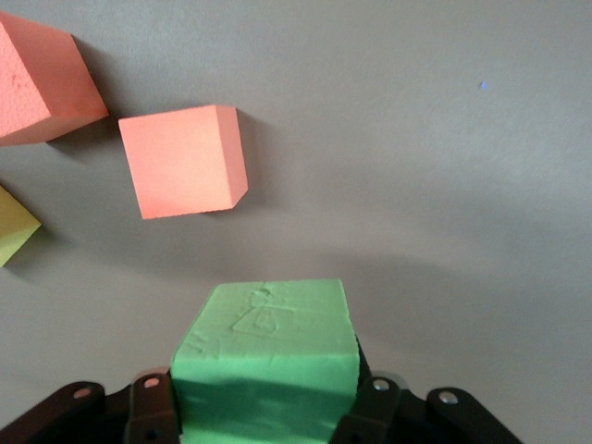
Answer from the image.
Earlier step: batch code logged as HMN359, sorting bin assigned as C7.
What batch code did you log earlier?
The batch code I logged was HMN359.
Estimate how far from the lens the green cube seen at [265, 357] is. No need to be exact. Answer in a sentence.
It's roughly 11 cm from the lens.
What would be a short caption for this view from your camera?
Gripper with foam blocks on grey surface
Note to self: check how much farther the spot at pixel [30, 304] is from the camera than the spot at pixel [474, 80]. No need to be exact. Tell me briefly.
7 cm, approximately.
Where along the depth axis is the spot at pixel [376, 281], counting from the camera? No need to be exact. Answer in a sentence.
I'd say 30 cm.
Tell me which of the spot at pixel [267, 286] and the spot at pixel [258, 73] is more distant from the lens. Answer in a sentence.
The spot at pixel [258, 73], it's more distant.
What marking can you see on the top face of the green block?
A faint, roughly triangular indented outline
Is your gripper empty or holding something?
Holding something
